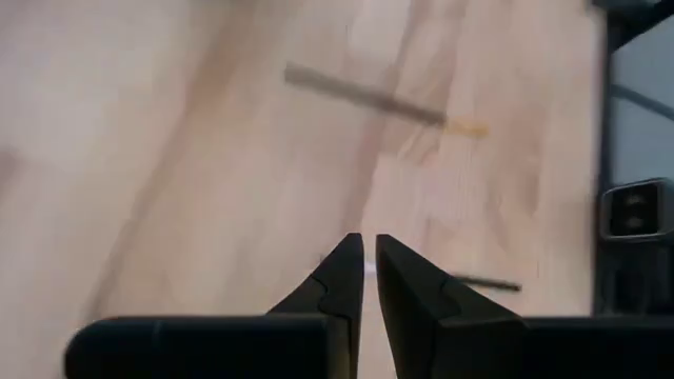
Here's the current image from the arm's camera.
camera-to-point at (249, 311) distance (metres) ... 0.20
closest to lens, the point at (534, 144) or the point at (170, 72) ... point at (170, 72)
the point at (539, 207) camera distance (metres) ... 0.28
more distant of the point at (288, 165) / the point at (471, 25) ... point at (471, 25)
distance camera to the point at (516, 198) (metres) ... 0.27
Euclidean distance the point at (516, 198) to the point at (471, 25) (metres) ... 0.16
